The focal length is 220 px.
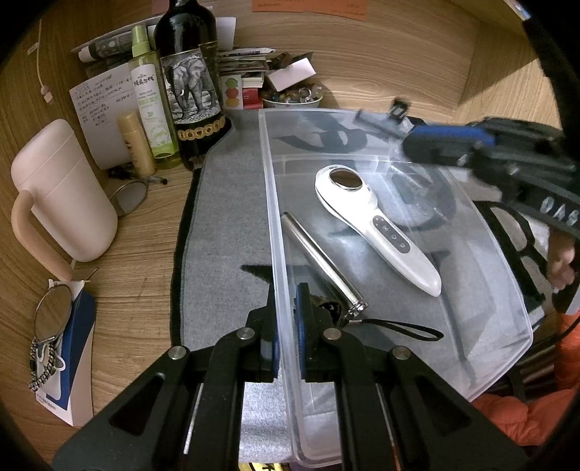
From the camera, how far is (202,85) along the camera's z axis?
0.605 feet

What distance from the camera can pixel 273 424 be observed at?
108 mm

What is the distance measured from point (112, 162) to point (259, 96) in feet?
0.825

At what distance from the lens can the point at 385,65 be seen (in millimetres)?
334

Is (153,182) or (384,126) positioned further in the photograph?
(153,182)

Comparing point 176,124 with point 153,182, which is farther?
point 153,182

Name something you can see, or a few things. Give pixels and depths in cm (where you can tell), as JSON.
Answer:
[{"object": "clear plastic bin", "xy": [508, 308]}, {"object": "wine bottle", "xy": [192, 80], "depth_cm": 17.4}, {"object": "silver metal tube", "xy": [319, 265], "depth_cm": 16.5}]

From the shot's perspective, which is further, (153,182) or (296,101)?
(296,101)

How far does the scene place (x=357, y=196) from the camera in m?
0.180

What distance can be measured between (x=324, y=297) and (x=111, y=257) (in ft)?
0.750

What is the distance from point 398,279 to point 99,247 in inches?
11.97

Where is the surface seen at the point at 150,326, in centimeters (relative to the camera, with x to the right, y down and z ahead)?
(-11.9, 7.9, 15.2)

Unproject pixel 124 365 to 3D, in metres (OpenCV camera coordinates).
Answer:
(-0.142, 0.112, 0.126)

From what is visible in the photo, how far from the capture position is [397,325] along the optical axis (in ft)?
0.498

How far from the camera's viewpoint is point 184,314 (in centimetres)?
15.6

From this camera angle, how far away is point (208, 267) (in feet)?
0.588

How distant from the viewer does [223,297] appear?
16.5cm

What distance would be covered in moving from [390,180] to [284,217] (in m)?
0.154
